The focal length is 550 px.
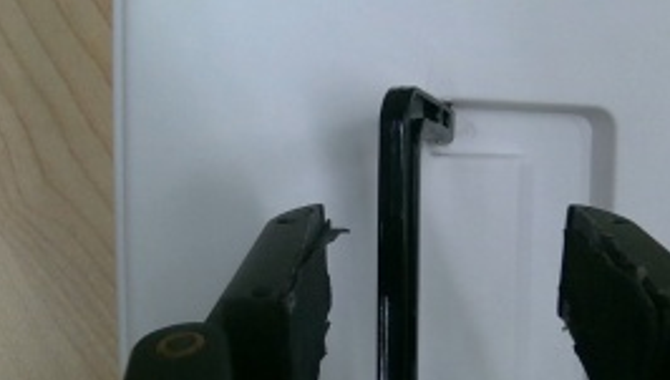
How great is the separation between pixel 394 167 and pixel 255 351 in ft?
0.126

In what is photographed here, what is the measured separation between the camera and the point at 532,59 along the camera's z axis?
158 millimetres

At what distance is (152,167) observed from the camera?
0.493 feet

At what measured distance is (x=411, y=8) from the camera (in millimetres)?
154

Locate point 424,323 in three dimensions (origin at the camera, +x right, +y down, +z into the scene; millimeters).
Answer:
(27, 40, 159)

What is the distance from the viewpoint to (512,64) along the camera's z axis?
0.157m

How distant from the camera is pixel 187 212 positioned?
0.495ft

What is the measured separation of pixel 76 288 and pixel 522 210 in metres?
0.138

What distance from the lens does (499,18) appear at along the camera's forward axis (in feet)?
0.513

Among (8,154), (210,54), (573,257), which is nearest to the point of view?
(573,257)

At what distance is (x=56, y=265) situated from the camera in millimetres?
174

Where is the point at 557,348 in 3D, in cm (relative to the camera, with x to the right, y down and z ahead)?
(7.1, 5.0, 16.4)

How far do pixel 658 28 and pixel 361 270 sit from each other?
0.118 m

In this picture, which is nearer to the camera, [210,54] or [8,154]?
[210,54]

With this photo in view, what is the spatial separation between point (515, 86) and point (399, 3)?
0.134ft

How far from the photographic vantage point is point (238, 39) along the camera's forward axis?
0.495 feet

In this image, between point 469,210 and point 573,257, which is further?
point 469,210

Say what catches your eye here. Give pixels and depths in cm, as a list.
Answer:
- white lid (210, 106): 15.1 cm
